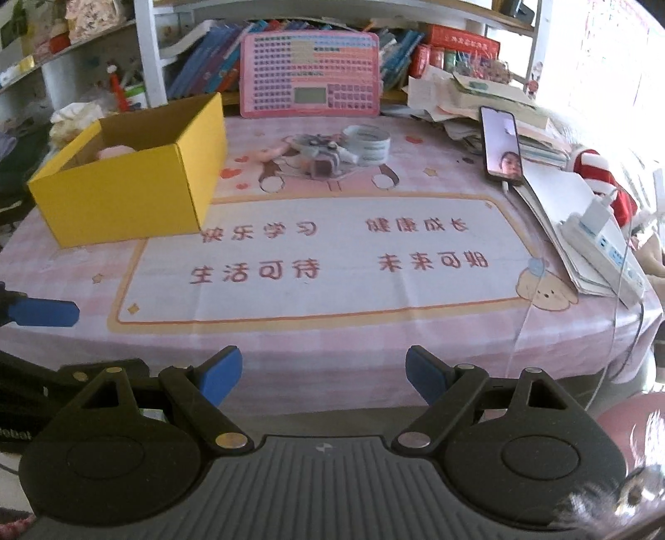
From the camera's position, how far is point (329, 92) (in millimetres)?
609

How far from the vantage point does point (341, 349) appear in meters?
0.26

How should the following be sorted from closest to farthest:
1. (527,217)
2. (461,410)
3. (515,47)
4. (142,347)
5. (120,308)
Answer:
(461,410), (142,347), (120,308), (527,217), (515,47)

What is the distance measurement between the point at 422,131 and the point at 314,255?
0.46 m

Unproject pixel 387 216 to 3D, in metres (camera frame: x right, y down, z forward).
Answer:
(0.082, -0.077, 0.381)

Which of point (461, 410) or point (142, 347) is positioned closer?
point (461, 410)

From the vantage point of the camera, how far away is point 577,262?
320 mm

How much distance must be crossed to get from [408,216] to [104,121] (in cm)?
52.6

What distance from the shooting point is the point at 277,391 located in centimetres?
28.3

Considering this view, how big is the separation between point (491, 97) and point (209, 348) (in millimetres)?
639

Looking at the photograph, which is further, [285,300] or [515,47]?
[515,47]

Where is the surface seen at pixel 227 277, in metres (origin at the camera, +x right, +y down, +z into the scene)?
(-0.097, 0.000, 0.307)

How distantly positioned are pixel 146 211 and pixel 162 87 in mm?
485

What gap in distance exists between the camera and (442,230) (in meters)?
0.37

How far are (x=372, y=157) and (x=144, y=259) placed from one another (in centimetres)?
35.9

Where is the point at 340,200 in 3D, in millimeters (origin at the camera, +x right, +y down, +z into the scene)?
(23, -100, 400)

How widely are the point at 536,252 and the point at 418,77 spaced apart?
564 mm

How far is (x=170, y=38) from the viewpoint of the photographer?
1.927 feet

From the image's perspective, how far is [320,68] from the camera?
0.58 metres

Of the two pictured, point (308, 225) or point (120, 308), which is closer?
point (120, 308)

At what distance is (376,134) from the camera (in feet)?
1.62

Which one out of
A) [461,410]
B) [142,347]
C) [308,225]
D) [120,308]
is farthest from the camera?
[308,225]

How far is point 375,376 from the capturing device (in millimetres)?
268
